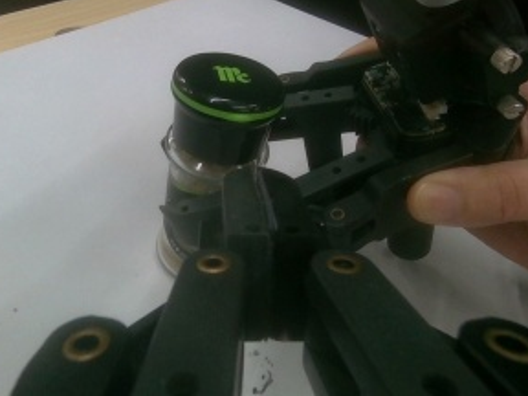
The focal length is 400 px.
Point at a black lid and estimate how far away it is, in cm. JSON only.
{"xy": [228, 92], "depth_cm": 13.5}
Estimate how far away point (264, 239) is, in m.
0.076
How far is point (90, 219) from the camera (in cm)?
22.2
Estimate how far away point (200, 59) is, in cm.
14.8
